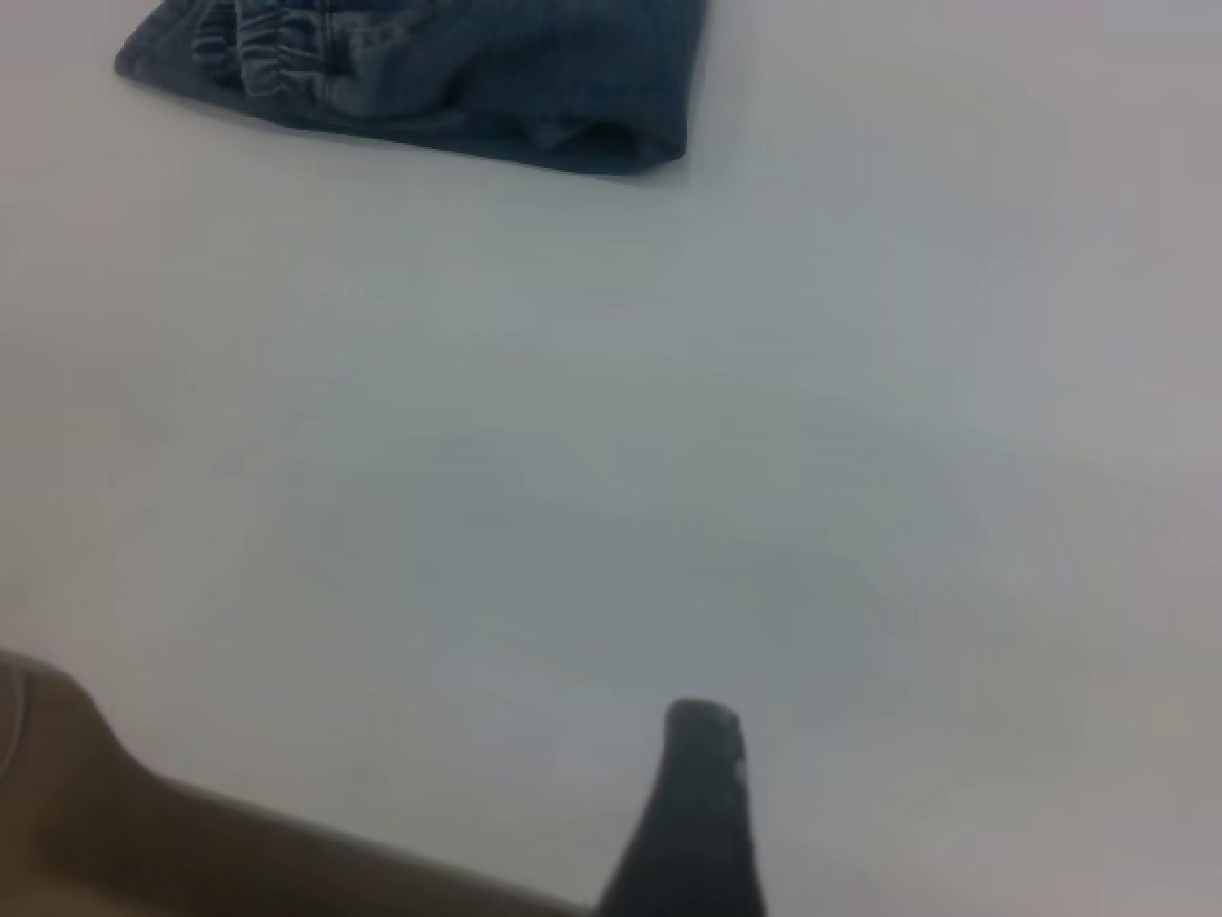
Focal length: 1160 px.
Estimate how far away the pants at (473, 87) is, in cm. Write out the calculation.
Actual span ≈ 23.7 cm
Edge pixels: (159, 87), (690, 87)
Span in the image = 690 − 159 = 531 px
Depth = focal length × actual span / span in the image = 1160 × 23.7 / 531 = 51.8 cm
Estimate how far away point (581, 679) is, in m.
0.40
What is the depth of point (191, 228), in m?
0.49
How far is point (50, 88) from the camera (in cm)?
53.1
